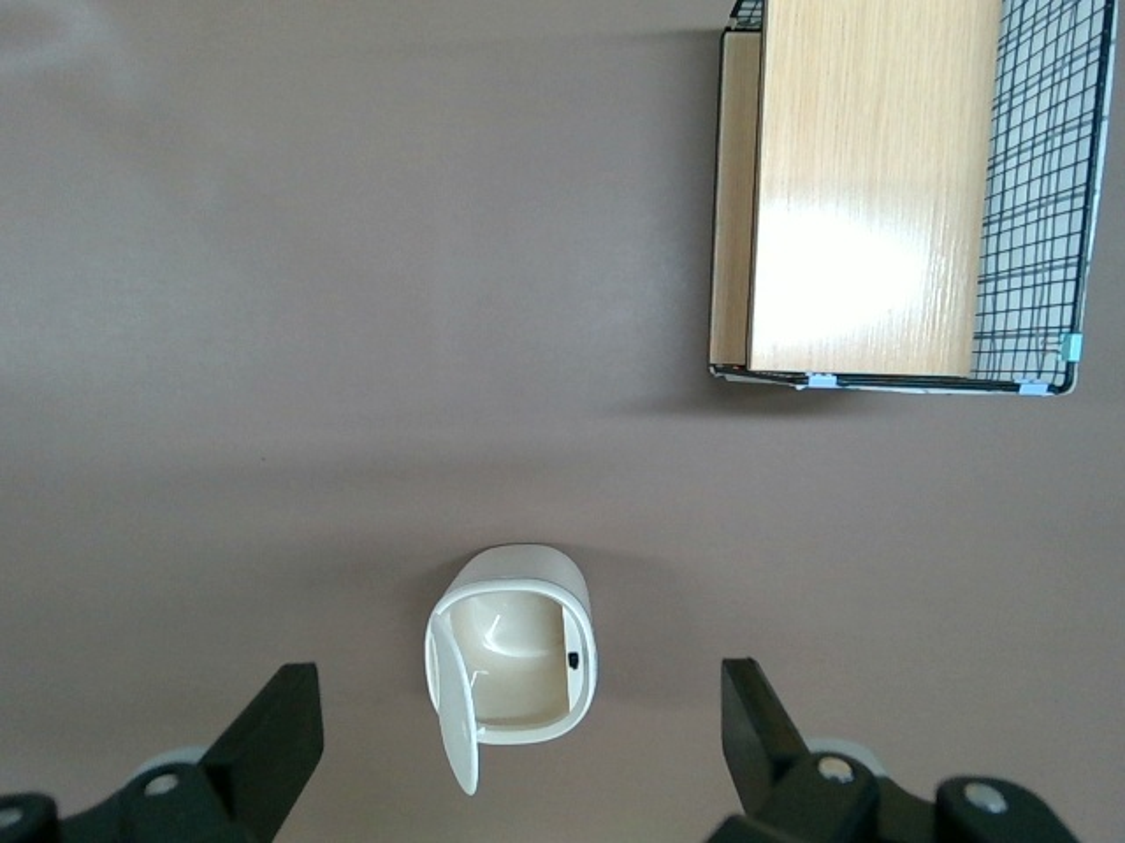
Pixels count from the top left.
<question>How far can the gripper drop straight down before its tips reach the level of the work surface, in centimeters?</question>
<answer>The tips are 49.3cm up.</answer>
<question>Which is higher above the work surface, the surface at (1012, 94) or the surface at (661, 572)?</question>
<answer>The surface at (1012, 94) is higher.</answer>
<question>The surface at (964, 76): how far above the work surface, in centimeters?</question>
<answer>Its height is 15.3cm.</answer>
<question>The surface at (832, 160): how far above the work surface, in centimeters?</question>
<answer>It's 15.3cm up.</answer>
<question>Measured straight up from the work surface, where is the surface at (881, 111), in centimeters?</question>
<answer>Its height is 15.3cm.</answer>
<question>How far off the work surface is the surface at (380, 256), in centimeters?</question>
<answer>It's 0.0cm up.</answer>
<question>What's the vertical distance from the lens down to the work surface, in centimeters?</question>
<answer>It's 64.2cm up.</answer>
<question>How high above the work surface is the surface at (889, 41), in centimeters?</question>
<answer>It's 15.4cm up.</answer>
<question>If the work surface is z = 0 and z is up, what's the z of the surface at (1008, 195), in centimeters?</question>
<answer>It's 17.4cm up.</answer>
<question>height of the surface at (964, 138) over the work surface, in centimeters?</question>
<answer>Its height is 15.3cm.</answer>
